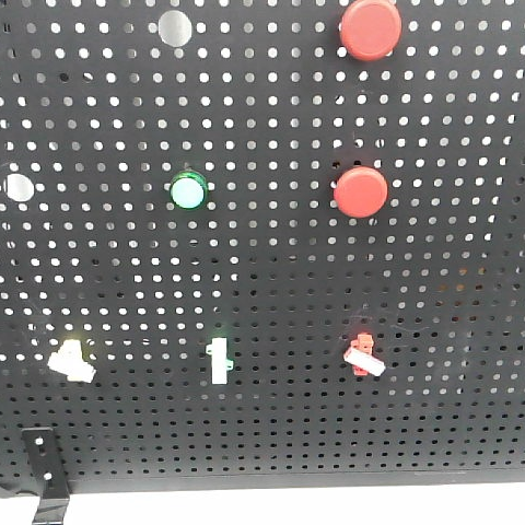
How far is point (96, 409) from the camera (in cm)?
50.6
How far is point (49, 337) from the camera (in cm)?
46.9
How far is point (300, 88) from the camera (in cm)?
37.9
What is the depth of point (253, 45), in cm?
36.4
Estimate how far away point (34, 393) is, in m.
0.495
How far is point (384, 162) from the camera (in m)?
0.403
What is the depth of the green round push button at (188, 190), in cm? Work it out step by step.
Endpoints: (174, 203), (201, 176)
True size ≈ 2.8 cm
Apparent size = √((201 - 174)² + (203 - 176)²) = 38 px
Focal length ≈ 540 px
Distance = focal length · true size / apparent size = 540 · 2.8 / 38 = 39.8 cm
